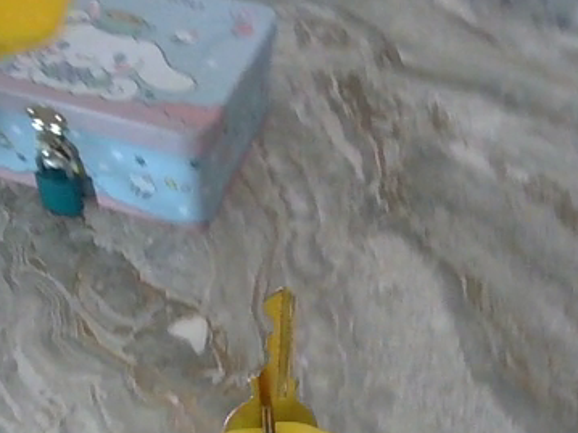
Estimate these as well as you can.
distance from point (x=76, y=351) to the padlock at pixel (x=60, y=187)?
a: 4.6 centimeters b: 9.4 centimeters c: 2.3 centimeters d: 1.1 centimeters
b: 9.4 centimeters

distance from point (x=200, y=158) to the tin at pixel (x=189, y=118)?
a: 8.3 centimeters b: 4.2 centimeters c: 16.4 centimeters d: 2.1 centimeters
d: 2.1 centimeters

distance from point (x=559, y=210) to point (x=540, y=179)?
a: 2.7 centimeters b: 5.0 centimeters
a: 2.7 centimeters

distance from point (x=21, y=79) to point (x=412, y=266)?
a: 39.0 centimeters b: 66.3 centimeters c: 23.0 centimeters d: 112.6 centimeters
c: 23.0 centimeters

From this vantage point, how far off is the tin at pixel (x=189, y=118)?
a: 30.6 centimeters b: 54.5 centimeters c: 97.0 centimeters d: 17.2 centimeters
a: 30.6 centimeters

What distance is point (x=200, y=158) from the camera at?
a: 18.8 centimeters b: 31.5 centimeters c: 11.2 centimeters d: 6.7 centimeters
b: 31.5 centimeters

From this vantage point, how far off is the padlock at pixel (x=60, y=187)?
a: 34.1 centimeters b: 20.3 centimeters
a: 34.1 centimeters

